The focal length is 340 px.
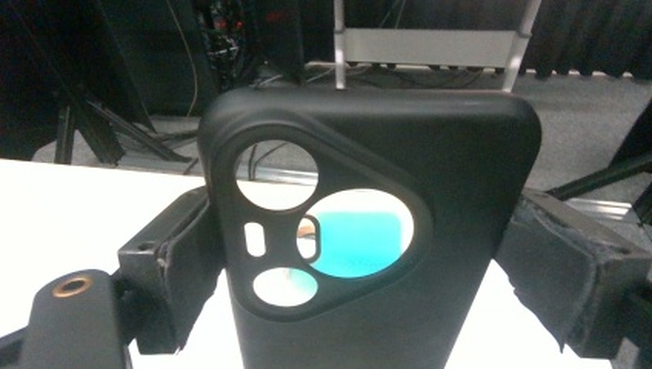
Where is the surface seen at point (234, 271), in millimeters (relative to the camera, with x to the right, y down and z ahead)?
(-24, 23, 87)

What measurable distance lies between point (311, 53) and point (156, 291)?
2.06 metres

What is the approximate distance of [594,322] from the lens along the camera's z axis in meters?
0.07

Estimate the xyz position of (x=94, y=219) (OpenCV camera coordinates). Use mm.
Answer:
(-277, 42, 398)

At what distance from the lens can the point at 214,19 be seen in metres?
1.68

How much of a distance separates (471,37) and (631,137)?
0.68 meters

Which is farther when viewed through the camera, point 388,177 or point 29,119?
point 29,119

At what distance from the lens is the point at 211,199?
0.08m

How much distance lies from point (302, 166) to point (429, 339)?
133.6 cm

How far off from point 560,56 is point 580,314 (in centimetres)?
222.9

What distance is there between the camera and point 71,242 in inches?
14.29

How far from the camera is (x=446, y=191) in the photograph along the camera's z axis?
77 millimetres

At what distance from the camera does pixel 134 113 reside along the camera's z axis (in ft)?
4.68

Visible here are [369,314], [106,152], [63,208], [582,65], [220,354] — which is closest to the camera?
[369,314]

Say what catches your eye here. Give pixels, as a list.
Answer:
- brass-coloured ring [73, 286]

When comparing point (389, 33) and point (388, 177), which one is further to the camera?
point (389, 33)

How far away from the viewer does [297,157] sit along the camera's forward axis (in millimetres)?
1470

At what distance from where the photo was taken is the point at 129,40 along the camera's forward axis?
1.30m
